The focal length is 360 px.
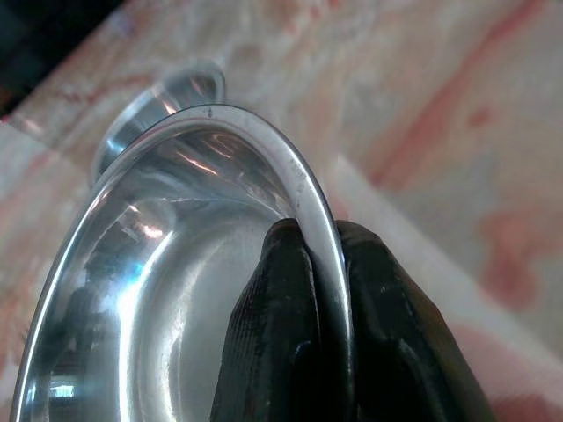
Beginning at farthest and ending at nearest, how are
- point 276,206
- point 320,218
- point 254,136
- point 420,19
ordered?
point 420,19
point 276,206
point 254,136
point 320,218

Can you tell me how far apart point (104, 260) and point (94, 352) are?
0.041 meters

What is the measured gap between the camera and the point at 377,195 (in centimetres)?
17.2

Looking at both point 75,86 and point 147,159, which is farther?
point 75,86

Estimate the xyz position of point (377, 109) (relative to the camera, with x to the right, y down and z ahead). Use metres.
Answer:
(0.055, -0.055, 0.201)

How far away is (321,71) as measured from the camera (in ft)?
0.811

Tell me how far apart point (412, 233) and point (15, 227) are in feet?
1.451

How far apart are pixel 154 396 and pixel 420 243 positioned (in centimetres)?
13.1

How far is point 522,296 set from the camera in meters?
0.120

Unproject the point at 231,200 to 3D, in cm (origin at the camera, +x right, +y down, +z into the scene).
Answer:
(-2.0, -0.3, 14.5)

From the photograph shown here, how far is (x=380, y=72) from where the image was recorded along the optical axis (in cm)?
21.5

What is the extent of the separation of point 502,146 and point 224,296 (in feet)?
0.441

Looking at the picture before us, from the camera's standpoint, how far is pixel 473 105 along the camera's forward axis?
16.9 cm

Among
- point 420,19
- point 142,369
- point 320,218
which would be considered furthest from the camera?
point 420,19

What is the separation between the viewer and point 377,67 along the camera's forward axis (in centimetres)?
21.8

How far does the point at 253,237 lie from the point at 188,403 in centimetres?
7.1

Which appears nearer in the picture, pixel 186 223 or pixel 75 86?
pixel 186 223

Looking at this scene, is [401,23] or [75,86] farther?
[75,86]

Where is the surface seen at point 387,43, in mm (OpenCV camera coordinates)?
(68, -104, 224)

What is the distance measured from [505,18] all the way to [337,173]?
0.120 m

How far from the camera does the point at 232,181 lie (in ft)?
0.452

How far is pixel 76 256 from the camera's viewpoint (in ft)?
0.535

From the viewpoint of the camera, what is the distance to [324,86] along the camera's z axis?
237 millimetres
